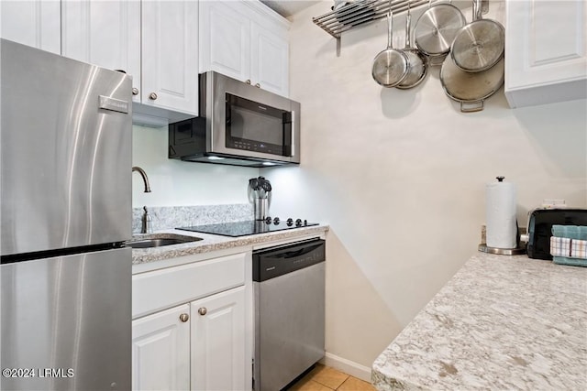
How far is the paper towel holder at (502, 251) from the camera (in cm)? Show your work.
Edge pixels: (480, 239), (526, 242)
Physical size ≈ 20.2 cm
Size in the image = √((526 − 480)² + (242 − 239)²) = 46 px
Focal length ≈ 300 px
Distance = focal length × physical size / size in the image = 300 × 20.2 / 46 = 131.7 cm
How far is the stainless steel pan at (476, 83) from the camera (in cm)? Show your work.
Edge pixels: (439, 78), (504, 78)
Physical size ≈ 33.7 cm
Size in the image = 504 − 439 = 65 px
Distance = focal length × physical size / size in the image = 300 × 33.7 / 65 = 155.5 cm
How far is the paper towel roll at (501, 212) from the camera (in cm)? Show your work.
Edge pixels: (501, 176), (501, 248)
Physical size ≈ 31.9 cm
Size in the image = 248 − 176 = 72 px
Distance = focal length × physical size / size in the image = 300 × 31.9 / 72 = 132.9 cm
